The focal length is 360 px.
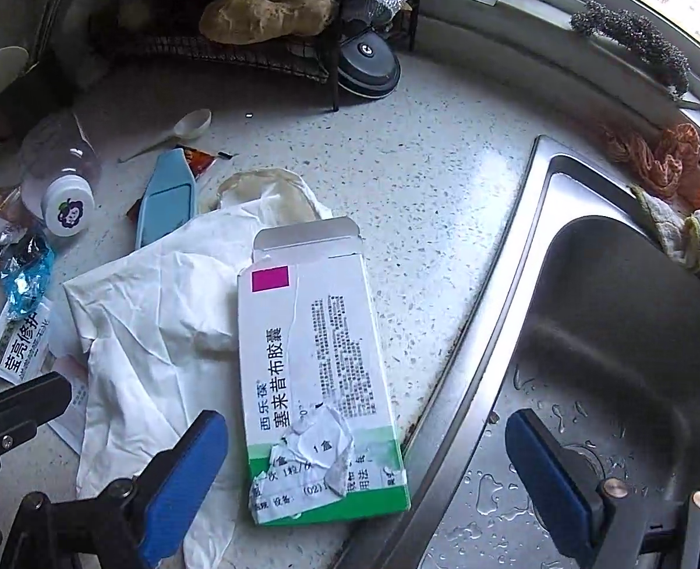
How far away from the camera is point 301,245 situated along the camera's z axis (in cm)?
17.3

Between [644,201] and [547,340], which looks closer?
[644,201]

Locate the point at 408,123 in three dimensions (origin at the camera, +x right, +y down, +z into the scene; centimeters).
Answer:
(4.5, -13.0, 26.4)

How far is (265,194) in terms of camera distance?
195 millimetres

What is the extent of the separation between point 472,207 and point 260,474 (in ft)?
0.66

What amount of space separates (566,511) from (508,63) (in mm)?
385

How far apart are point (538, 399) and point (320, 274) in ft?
1.00

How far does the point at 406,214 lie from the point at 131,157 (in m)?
0.23

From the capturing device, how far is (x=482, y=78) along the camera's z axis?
0.31 meters

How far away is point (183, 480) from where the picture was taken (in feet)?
0.26

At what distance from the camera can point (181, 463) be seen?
0.261ft

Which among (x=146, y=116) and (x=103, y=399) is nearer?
(x=103, y=399)

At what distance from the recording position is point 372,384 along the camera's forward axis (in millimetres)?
139

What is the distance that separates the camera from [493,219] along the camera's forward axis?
0.22m

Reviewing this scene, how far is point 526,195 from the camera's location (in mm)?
228

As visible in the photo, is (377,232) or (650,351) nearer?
(377,232)

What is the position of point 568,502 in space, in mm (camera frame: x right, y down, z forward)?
(52, 51, 61)

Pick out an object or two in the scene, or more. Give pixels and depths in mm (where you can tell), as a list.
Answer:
- glove (150, 324)
- steel sink (628, 382): 342 mm
